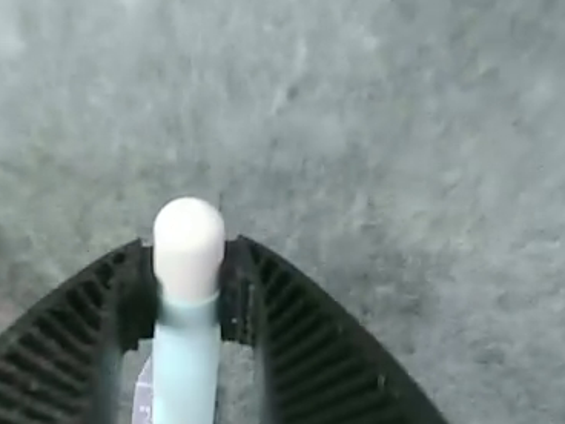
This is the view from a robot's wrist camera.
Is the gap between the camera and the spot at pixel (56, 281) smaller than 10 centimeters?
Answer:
no
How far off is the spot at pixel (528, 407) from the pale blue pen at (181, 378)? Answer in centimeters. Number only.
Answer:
11.2
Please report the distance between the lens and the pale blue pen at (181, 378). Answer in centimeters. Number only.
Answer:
13.8
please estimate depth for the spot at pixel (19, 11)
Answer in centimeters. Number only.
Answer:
17.5
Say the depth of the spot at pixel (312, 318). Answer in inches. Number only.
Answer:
4.4
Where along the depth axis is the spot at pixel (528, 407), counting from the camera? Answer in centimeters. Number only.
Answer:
20.4
